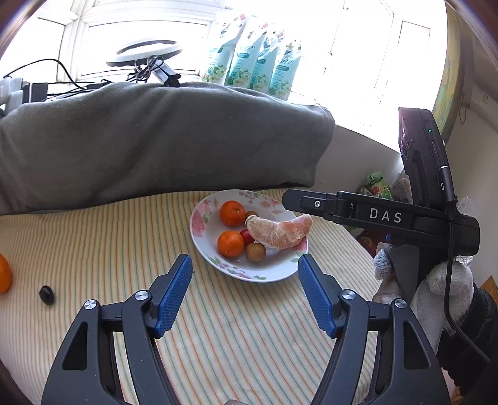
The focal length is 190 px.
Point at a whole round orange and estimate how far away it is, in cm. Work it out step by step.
Pixel: (230, 241)
Opposite edges: (217, 244), (244, 244)
Size in pixels = 244 − 217 = 27 px
Real size ≈ 3.6 cm
Distance = focal length × real size ÷ size in pixels = 190 × 3.6 ÷ 27 = 25.3 cm
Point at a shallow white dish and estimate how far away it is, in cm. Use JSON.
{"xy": [279, 264], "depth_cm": 25.4}
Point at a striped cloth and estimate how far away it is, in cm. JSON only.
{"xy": [251, 343], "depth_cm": 17.3}
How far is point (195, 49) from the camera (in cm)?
71.5
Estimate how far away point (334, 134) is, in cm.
41.5
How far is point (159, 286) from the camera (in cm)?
8.1
